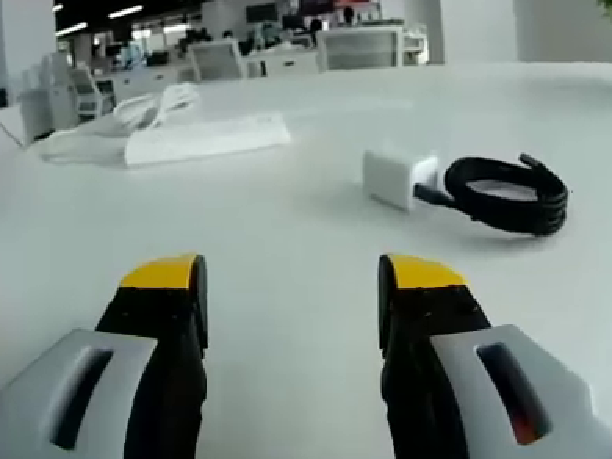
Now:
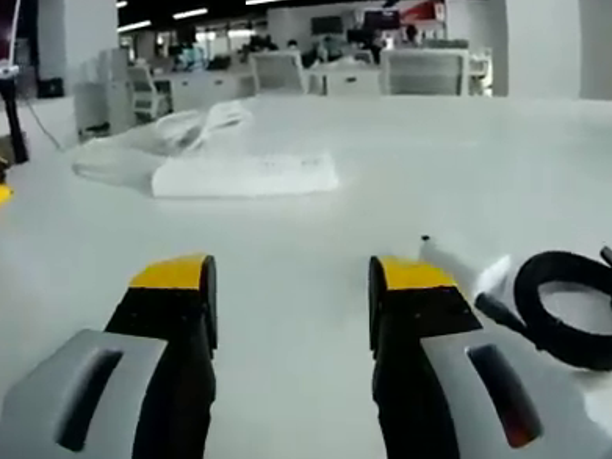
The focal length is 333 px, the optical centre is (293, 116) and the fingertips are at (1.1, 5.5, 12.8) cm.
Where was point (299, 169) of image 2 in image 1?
[255, 128]
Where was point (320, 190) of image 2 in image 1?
[275, 143]
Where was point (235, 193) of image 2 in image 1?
[200, 154]
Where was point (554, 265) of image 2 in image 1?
[478, 167]
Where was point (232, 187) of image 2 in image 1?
[197, 149]
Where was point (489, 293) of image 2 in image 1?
[424, 184]
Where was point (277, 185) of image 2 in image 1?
[237, 143]
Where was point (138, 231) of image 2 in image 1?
[112, 204]
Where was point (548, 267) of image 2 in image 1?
[472, 167]
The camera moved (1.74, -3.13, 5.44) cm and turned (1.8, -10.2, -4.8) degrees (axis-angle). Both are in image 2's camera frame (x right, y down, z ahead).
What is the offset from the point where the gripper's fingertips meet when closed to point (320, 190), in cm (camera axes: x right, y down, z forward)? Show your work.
Match in image 1: (275, 143)
Lens distortion: small
Corrected for the turn = (275, 143) rotated by (-1.8, 10.2, 4.8) degrees = (332, 155)
Parallax in y = 155 - 190 = -35 px
Pixels from centre = 155 - 116 = 39 px
Depth = (focal length * move down - pixels from centre * move ahead) / parallax = (333 * (-3.13) - 39 * 5.44) / (-35) = (-1042.29 - 212.16) / (-35) = -1254.45 / (-35) = 35.8 cm
Right of the camera: about 2.9 cm
Down from the camera: about 8.1 cm
From the fingertips = (right, down, depth) - fingertips = (2.9, 8.1, 35.8) - (1.1, 5.5, 12.8) = (1.8, 2.6, 23.0) cm
Between the fingers? no
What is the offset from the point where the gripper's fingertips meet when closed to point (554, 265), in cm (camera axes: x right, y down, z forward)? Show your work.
Match in image 1: (478, 167)
Lens distortion: too large to triangulate
Depth: about 14.2 cm
Right of the camera: about 16.1 cm
Down from the camera: about 9.2 cm
From the fingertips = (right, down, depth) - fingertips = (16.1, 9.2, 14.2) - (1.1, 5.5, 12.8) = (15.0, 3.7, 1.4) cm
Between the fingers? no
